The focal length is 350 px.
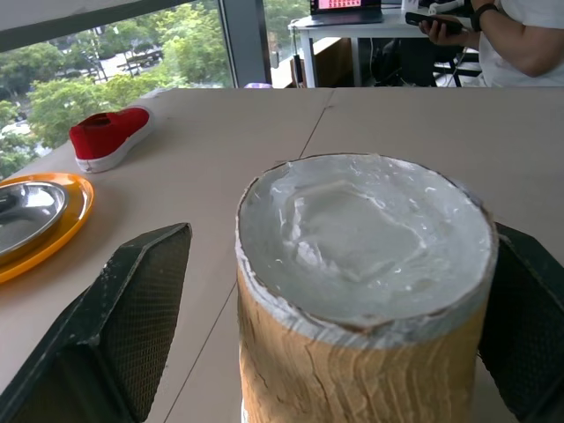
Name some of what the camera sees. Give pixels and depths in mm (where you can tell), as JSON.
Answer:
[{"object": "laptop", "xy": [345, 10]}, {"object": "seated person", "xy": [520, 40], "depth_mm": 801}]

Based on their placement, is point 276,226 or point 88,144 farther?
point 88,144

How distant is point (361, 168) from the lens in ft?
0.27

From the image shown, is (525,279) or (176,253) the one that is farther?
(176,253)

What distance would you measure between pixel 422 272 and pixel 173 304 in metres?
0.05

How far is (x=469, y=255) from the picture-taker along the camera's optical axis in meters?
0.07

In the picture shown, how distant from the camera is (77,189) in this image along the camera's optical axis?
40.5cm

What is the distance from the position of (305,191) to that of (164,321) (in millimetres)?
42

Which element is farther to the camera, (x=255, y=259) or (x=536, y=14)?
(x=536, y=14)

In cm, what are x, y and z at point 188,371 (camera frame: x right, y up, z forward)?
(-6.2, -10.5, 22.6)

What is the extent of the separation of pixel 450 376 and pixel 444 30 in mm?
1019

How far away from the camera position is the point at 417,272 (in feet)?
0.21

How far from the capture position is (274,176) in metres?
0.08

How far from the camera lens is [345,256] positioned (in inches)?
2.75

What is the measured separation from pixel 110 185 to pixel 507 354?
18.52 inches

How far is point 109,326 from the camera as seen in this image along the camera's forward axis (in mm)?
58

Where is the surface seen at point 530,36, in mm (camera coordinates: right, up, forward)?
(567, 401, 787)

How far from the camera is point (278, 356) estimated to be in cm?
6.5
